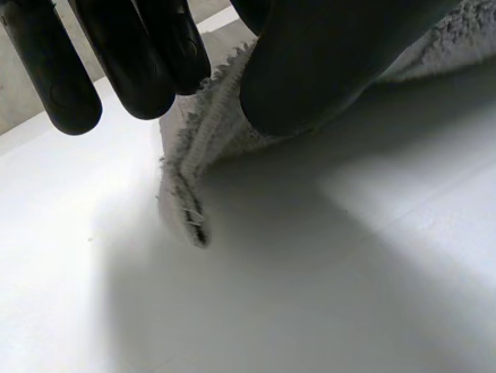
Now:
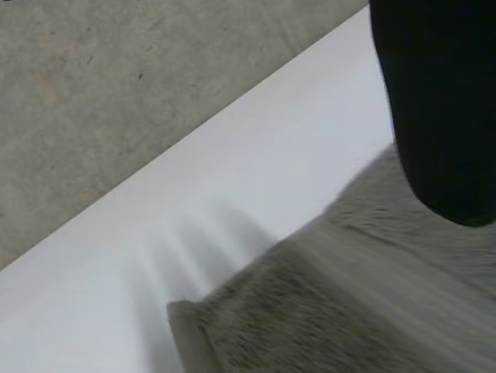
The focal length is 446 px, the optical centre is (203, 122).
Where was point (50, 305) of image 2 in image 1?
[32, 151]
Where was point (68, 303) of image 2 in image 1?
[46, 148]
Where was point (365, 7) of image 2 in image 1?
out of view
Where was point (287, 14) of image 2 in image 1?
out of view
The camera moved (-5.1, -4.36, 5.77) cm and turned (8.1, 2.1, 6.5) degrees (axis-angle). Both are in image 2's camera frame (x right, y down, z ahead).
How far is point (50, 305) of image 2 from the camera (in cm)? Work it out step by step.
Match in image 1: (32, 151)
Lens distortion: small
Corrected for the turn = (32, 151) rotated by (-8.1, -2.1, -6.5) degrees = (17, 237)
Parallax in y = 237 - 305 = -68 px
Pixels from centre = 237 - 122 = 115 px
Depth = (focal length · move down - pixels from centre · move ahead) / parallax = (446 · (-4.36) - 115 · 5.77) / (-68) = (-1944.56 - 663.55) / (-68) = -2608.11 / (-68) = 38.4 cm
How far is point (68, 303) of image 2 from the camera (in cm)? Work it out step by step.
Match in image 1: (46, 148)
Lens distortion: small
Corrected for the turn = (46, 148) rotated by (-8.1, -2.1, -6.5) degrees = (32, 232)
Parallax in y = 232 - 303 = -71 px
Pixels from centre = 232 - 122 = 110 px
Depth = (focal length · move down - pixels from centre · move ahead) / parallax = (446 · (-4.36) - 110 · 5.77) / (-71) = (-1944.56 - 634.7) / (-71) = -2579.26 / (-71) = 36.3 cm
